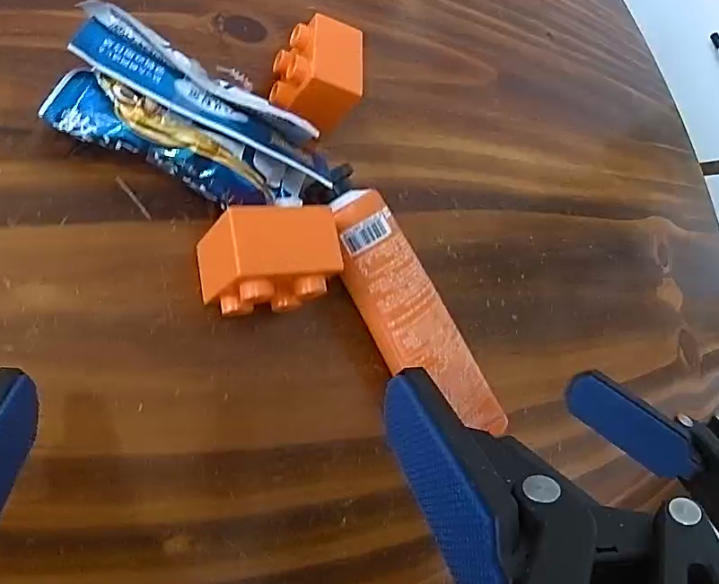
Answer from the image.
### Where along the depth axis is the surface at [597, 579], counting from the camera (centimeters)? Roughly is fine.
7 cm.

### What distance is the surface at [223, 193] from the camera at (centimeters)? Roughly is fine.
15 cm.

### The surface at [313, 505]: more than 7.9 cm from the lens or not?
Yes.

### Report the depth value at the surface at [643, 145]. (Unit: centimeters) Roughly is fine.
36 cm.

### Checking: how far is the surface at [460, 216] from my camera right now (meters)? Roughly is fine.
0.23 m.

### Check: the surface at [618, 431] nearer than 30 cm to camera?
Yes.

